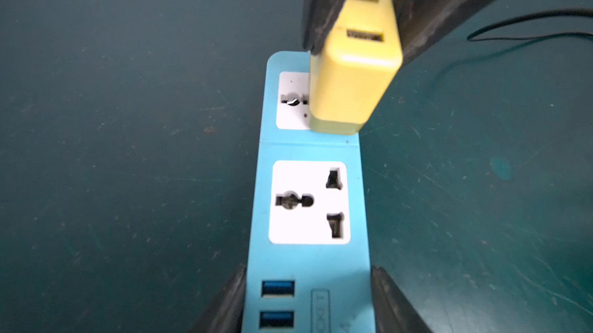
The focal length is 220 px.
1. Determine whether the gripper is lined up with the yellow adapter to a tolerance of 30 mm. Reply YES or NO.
NO
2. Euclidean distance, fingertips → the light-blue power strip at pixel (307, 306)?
18 mm
